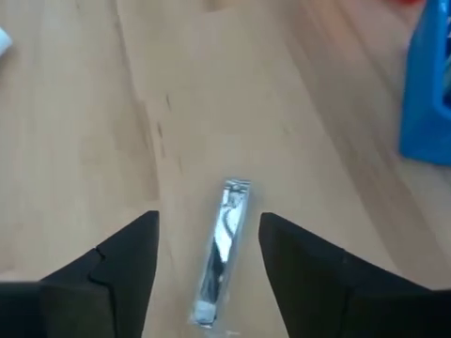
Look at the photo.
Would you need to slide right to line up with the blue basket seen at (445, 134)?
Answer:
Yep
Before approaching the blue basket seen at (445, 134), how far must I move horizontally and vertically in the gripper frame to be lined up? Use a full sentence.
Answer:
The sideways and vertical offset from the gripper's axis to the blue basket seen at (445, 134) is 107 millimetres right and 22 millimetres up.
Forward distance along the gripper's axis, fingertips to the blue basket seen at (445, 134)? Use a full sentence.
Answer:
The gripper's remaining advance to be level with the blue basket seen at (445, 134) is 38 millimetres.
